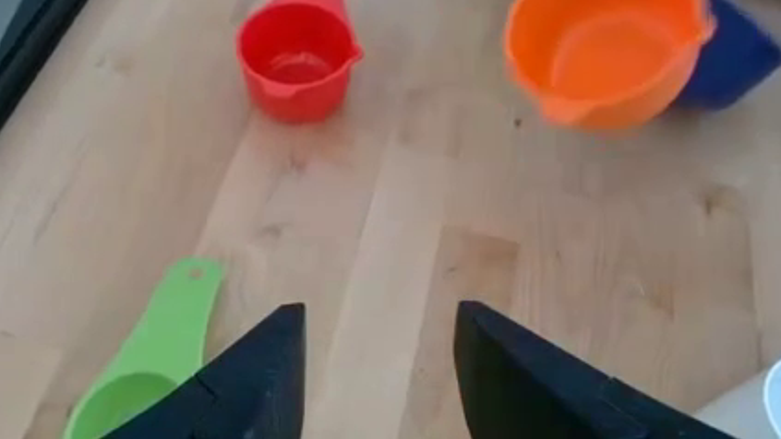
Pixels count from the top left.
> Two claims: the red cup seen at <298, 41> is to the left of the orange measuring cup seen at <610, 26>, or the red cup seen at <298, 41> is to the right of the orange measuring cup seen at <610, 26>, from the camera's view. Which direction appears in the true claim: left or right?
left
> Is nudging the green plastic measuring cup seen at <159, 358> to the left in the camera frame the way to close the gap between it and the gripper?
no
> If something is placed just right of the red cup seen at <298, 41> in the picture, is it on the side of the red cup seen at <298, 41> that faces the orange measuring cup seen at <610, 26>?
yes
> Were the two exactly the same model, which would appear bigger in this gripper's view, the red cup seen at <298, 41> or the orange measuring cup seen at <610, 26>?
the orange measuring cup
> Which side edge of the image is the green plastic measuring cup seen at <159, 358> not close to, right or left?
right
